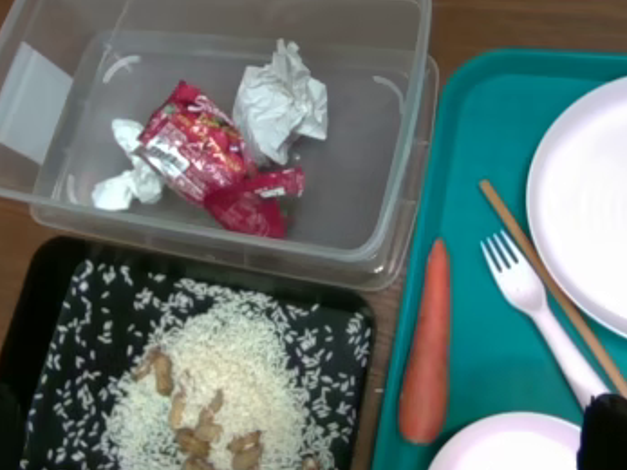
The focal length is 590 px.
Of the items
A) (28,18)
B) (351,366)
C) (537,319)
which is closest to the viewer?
(537,319)

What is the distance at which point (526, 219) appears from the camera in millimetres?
402

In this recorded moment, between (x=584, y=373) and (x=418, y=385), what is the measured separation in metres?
0.101

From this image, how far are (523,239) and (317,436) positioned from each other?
19.1cm

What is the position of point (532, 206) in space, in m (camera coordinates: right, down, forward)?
(0.144, -0.019, 0.389)

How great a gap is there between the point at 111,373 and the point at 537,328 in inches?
12.07

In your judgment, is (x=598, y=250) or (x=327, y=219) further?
(x=327, y=219)

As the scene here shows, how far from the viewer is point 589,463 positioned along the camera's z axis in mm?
96

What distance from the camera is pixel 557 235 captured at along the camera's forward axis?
15.36 inches

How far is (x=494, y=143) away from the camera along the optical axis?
0.421 meters

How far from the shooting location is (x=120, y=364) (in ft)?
1.457

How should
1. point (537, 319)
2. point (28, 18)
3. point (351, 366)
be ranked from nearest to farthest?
point (537, 319) → point (351, 366) → point (28, 18)

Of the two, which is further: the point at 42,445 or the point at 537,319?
the point at 42,445

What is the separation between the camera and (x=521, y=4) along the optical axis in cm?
44.9

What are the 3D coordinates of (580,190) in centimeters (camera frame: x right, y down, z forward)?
(17.9, -3.0, 39.5)

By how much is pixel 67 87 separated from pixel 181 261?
0.596 ft

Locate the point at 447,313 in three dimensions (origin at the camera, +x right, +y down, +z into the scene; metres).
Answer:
(0.087, 0.051, 0.387)

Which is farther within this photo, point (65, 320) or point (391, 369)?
point (65, 320)

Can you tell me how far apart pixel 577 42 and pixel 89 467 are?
1.559 ft

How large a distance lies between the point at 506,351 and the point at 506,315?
2.3 cm

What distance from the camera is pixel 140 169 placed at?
432 millimetres

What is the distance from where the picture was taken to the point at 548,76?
1.392 ft

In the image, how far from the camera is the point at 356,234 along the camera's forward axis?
1.404 feet
